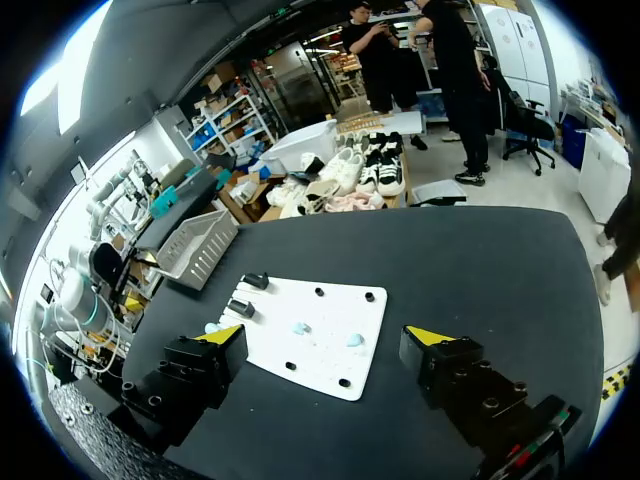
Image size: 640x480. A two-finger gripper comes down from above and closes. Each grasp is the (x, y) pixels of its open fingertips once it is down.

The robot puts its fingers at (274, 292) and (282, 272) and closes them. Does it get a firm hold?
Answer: No

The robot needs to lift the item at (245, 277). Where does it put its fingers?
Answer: [[260, 294], [269, 275]]

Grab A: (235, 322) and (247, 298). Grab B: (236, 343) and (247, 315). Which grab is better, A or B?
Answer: A

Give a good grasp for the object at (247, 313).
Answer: [[240, 324], [250, 298]]

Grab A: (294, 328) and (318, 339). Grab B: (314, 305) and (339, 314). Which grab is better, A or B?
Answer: A

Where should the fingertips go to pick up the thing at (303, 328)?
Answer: [[294, 334], [316, 330]]

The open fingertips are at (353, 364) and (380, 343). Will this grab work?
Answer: No

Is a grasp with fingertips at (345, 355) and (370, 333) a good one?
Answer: Yes

